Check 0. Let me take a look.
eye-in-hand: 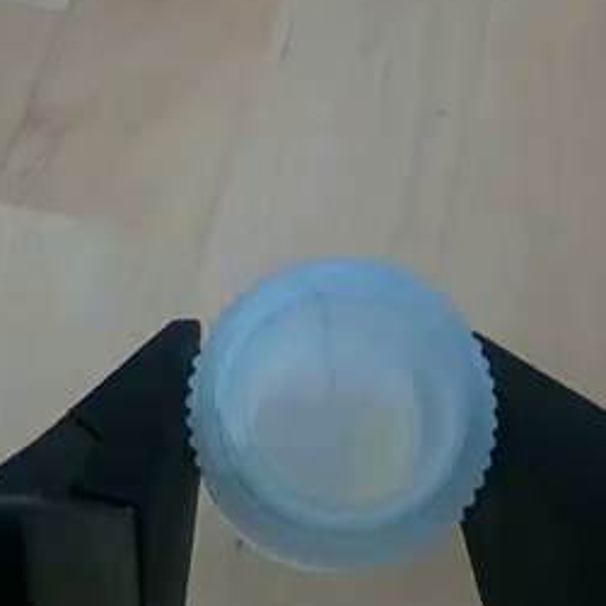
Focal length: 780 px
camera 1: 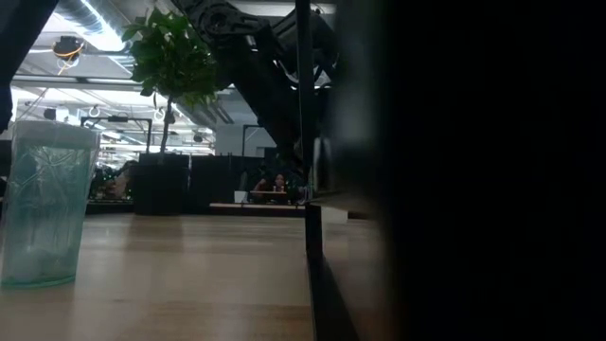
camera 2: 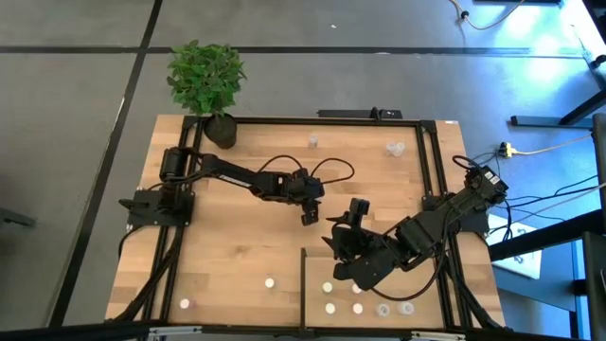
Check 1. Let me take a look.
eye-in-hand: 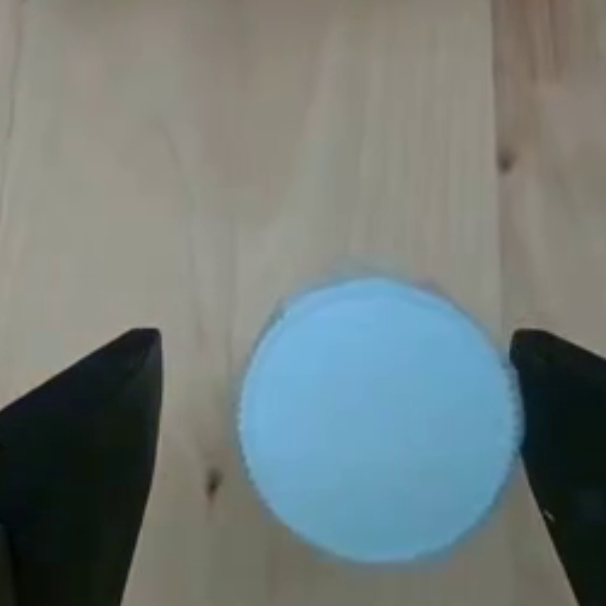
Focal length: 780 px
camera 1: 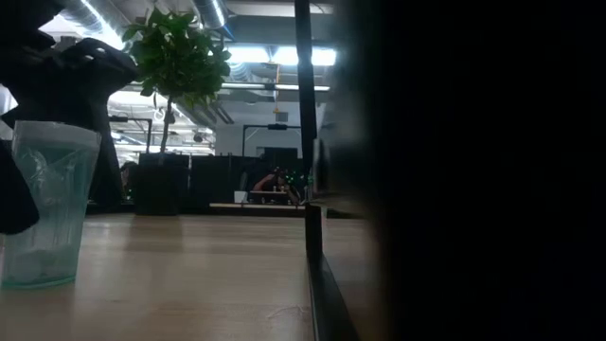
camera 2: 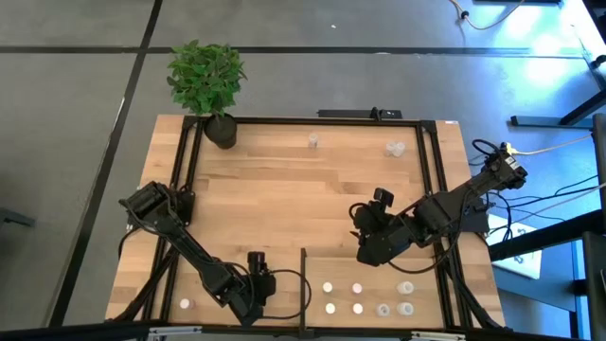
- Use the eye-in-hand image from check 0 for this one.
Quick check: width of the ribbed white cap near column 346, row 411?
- 1.2 in
